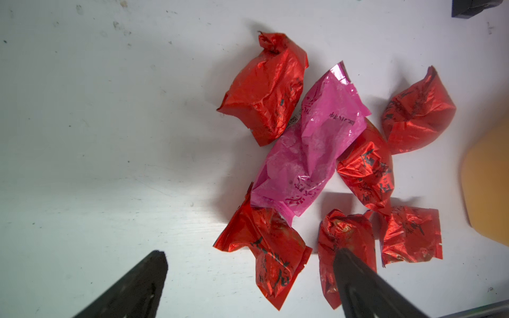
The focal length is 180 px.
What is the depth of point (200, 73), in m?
0.144
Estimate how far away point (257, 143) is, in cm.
16.3
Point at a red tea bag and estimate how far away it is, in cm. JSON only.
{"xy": [419, 111], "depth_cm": 17.3}
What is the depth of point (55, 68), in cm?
11.9
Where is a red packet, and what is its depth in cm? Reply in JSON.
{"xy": [262, 96], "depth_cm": 12.8}
